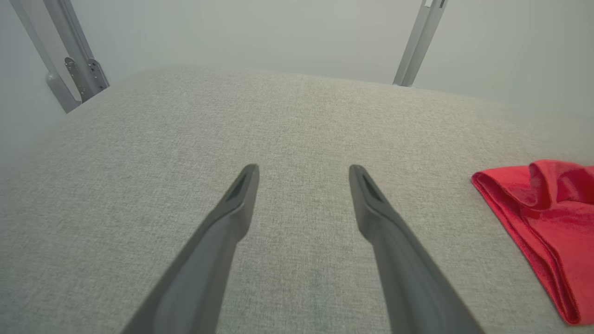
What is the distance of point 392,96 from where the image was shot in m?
0.337

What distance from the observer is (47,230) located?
6.05 inches

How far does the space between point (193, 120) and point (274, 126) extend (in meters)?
0.091

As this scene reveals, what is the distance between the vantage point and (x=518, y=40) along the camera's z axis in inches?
24.05

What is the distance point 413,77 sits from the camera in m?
0.699

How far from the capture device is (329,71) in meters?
0.692

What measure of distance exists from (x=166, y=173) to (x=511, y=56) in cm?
94.0

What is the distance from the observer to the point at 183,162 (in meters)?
0.207

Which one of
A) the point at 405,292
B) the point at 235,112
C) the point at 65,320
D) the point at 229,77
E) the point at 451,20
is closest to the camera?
the point at 405,292

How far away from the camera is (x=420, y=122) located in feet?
0.927

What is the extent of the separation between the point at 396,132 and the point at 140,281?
0.268 m

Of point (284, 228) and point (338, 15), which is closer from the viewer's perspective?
point (284, 228)

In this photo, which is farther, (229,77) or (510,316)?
(229,77)

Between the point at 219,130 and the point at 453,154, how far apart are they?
251 mm

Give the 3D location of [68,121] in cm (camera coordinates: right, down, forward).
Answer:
(-26.4, -4.6, 25.1)

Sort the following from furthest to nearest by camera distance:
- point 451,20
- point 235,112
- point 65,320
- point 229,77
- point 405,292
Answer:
1. point 451,20
2. point 229,77
3. point 235,112
4. point 65,320
5. point 405,292

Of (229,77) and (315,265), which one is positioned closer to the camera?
(315,265)

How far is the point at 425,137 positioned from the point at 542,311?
0.176m

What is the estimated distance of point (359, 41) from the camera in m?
0.631

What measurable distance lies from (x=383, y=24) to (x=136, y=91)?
604 millimetres

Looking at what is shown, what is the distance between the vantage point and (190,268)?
62mm

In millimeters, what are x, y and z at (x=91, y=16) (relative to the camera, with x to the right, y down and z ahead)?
(-564, -398, 587)

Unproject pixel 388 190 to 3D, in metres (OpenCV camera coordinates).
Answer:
(0.080, 0.026, 0.199)
